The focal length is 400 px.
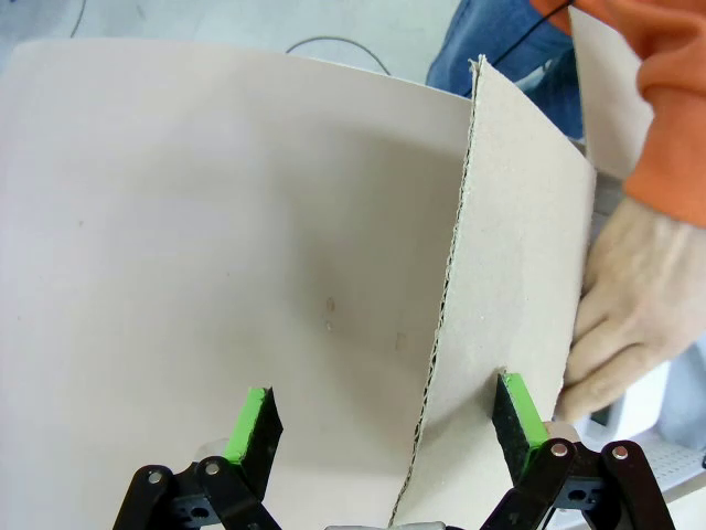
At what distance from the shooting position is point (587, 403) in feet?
0.616

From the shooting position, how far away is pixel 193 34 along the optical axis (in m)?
1.070

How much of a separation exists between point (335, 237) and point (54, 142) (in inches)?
9.05

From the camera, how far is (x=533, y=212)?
14.1 centimetres

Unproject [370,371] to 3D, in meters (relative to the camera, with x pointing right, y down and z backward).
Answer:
(0.012, 0.072, -0.282)

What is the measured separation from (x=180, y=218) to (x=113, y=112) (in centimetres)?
9.9

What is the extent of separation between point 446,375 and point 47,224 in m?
0.287

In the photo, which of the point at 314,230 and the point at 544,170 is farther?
the point at 314,230

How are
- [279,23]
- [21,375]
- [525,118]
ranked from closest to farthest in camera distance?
[525,118], [21,375], [279,23]

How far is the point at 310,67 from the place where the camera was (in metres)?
0.263

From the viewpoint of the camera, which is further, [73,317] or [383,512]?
[383,512]

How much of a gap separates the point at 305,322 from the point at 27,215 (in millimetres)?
232

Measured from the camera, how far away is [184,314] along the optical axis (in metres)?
0.257

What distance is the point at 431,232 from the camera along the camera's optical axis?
28.5 centimetres

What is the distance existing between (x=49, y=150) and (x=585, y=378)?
391mm

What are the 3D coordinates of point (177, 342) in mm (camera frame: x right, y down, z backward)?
(-122, 50, -257)

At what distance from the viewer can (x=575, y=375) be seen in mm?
192

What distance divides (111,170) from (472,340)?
0.846 ft

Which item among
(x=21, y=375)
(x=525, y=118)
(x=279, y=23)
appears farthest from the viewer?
(x=279, y=23)

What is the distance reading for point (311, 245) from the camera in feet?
0.886

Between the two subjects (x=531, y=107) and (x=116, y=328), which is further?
(x=116, y=328)

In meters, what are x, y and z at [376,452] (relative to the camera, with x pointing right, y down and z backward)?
(0.018, 0.139, -0.287)

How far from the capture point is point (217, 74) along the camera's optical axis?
0.252m
